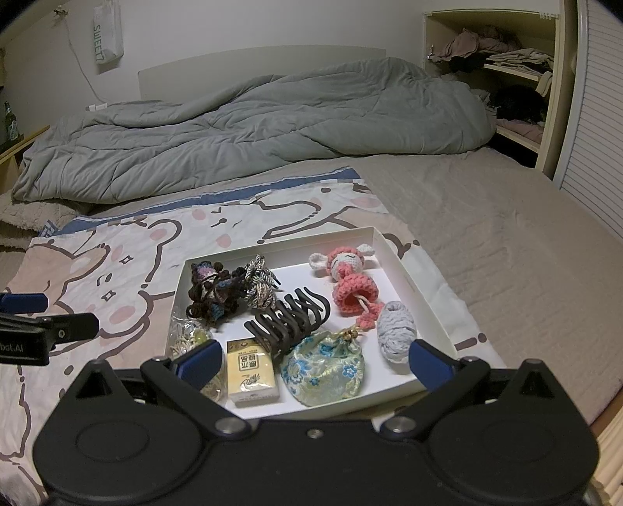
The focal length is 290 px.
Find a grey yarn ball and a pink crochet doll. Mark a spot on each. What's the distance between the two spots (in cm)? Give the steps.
Grey yarn ball: pixel (395, 333), depth: about 30.7 cm
Pink crochet doll: pixel (349, 280), depth: about 36.6 cm
Offset across the image: about 7.3 cm
Depth offset = 36.6 - 30.7 = 5.9 cm
Distance = sqrt(offset across the image^2 + depth offset^2) = sqrt(7.3^2 + 5.9^2) = 9.4 cm
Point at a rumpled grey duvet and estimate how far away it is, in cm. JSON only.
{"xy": [253, 128], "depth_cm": 80.6}
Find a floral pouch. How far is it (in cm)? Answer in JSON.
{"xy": [322, 367], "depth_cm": 29.7}
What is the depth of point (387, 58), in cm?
98.0
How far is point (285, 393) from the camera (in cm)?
29.9
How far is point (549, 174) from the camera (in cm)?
73.2
